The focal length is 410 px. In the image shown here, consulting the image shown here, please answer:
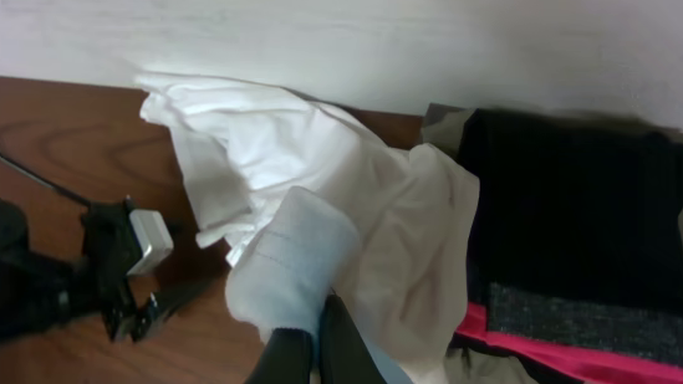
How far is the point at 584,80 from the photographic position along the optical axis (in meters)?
0.400

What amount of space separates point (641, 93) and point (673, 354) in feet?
0.803

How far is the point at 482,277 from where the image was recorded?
0.326 m

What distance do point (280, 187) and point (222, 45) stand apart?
0.171m

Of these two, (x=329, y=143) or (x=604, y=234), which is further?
(x=329, y=143)

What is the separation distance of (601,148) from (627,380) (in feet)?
0.610

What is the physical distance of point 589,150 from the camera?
0.366m

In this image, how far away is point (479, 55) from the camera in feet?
1.283

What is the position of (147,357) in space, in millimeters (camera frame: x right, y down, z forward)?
(-208, 177, 423)

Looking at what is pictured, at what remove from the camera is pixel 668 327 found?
0.983ft

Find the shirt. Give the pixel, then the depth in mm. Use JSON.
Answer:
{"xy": [580, 233], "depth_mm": 340}

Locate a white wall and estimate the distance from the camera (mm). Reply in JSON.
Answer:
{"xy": [320, 21], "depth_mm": 382}

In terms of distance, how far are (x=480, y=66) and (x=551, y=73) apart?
0.218ft

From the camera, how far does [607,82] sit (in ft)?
1.308

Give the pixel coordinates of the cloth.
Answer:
(294, 183)

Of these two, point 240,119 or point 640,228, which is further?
point 240,119

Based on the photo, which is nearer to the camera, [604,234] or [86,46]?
[604,234]

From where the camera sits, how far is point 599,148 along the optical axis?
1.201 ft

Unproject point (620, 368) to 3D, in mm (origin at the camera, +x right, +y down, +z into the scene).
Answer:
(194, 123, 295)

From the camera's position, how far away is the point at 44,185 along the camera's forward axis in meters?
0.511
